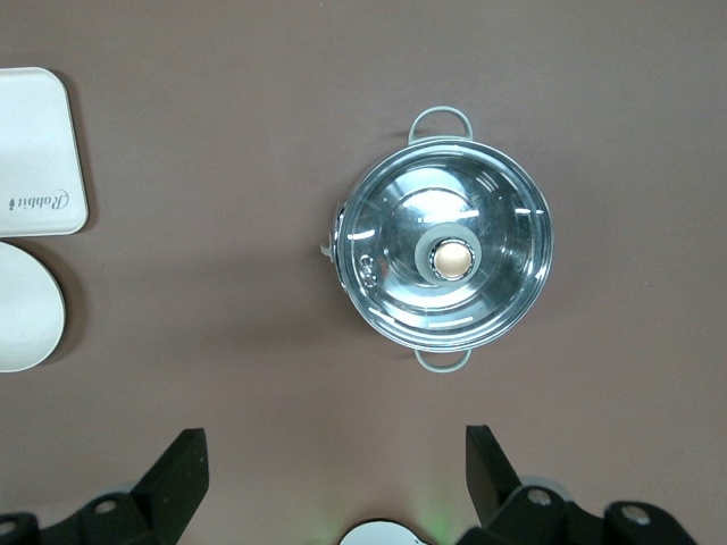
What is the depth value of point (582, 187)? 60.2 cm
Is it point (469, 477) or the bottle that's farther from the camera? not in frame
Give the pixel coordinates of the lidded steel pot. (445, 254)
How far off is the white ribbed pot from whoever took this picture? no white ribbed pot visible
